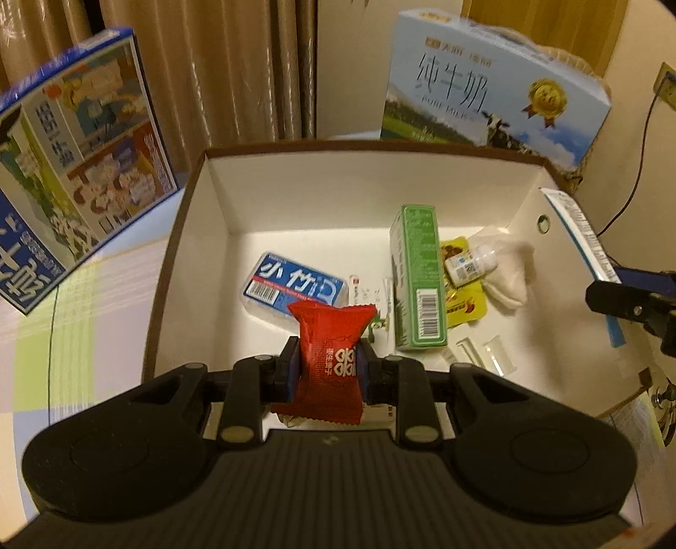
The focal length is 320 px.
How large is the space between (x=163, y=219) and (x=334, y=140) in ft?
0.766

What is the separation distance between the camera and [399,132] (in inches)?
16.34

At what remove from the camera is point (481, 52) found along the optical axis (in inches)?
10.30

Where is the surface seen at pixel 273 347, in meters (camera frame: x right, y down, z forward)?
(-0.050, 0.069, 0.268)

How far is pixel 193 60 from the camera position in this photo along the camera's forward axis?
0.891m

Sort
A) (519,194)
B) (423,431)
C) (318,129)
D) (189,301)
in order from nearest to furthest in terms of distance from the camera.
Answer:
1. (423,431)
2. (189,301)
3. (519,194)
4. (318,129)

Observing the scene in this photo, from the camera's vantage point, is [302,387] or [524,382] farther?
[524,382]

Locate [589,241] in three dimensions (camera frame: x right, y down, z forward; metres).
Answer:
(0.167, -0.017, 0.152)

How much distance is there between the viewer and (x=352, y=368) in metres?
0.140

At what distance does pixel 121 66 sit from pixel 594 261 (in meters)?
0.410

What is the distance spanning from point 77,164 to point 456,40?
1.415 feet

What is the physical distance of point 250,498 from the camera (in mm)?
42

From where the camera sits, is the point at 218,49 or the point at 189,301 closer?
the point at 189,301

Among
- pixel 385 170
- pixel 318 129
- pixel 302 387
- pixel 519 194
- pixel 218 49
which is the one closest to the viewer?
pixel 302 387

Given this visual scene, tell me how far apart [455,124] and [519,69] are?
0.395 feet

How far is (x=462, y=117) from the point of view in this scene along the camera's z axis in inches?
13.34

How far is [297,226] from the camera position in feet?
1.086

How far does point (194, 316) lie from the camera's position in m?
0.212

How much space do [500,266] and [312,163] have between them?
0.195 meters

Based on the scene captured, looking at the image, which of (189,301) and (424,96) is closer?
(189,301)

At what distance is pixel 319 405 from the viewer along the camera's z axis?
0.142 meters

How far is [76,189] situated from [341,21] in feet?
2.842

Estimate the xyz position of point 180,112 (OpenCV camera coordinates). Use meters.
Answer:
(-0.617, -0.640, 1.078)
